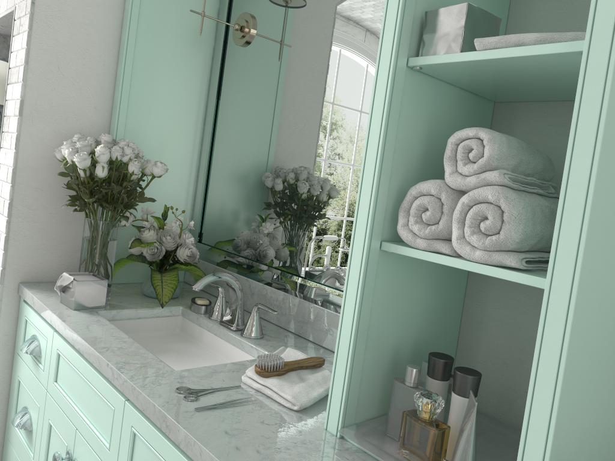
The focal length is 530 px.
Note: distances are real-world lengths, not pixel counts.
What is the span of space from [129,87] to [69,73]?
238mm

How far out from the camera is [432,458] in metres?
9.77

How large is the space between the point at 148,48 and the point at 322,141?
3.12ft

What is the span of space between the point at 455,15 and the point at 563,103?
410mm

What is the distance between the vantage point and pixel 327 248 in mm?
1890

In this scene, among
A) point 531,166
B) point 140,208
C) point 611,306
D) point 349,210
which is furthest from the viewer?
point 140,208

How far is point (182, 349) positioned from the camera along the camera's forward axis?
196 centimetres

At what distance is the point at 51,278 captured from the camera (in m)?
2.23

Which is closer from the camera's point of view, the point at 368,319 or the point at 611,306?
the point at 611,306

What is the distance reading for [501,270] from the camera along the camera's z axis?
0.99m

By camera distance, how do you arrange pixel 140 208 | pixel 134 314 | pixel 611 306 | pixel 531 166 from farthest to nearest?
pixel 140 208
pixel 134 314
pixel 531 166
pixel 611 306

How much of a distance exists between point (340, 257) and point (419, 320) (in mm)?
532

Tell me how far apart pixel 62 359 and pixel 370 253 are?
1176 mm

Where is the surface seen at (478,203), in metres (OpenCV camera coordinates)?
(0.34, -0.01, 1.04)

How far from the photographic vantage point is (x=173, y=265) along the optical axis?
226cm

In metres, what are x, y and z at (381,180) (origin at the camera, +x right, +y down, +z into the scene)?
(0.16, -0.06, 1.18)

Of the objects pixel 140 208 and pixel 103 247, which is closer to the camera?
pixel 103 247

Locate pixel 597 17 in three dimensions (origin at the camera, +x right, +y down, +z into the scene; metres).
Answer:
(0.47, -0.31, 0.85)

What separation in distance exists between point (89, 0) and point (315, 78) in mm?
1018

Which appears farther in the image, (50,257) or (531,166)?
(50,257)

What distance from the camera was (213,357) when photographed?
6.30 ft

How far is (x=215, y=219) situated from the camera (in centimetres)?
244

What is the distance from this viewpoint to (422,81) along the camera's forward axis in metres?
1.23
